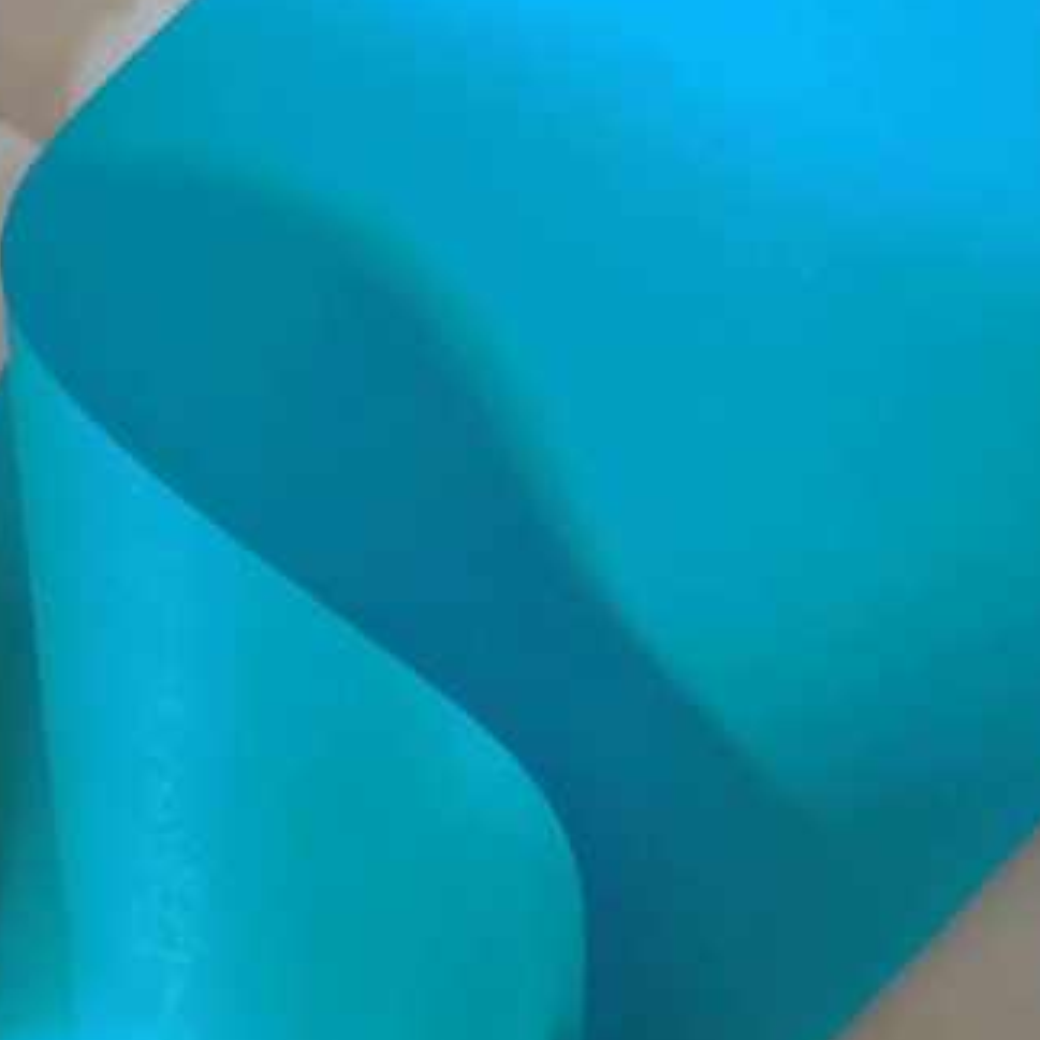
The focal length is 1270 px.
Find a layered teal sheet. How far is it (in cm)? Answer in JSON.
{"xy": [668, 381], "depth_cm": 9.6}
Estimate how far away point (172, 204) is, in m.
0.109
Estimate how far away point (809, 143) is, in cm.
9.1
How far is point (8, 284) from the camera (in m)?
0.115
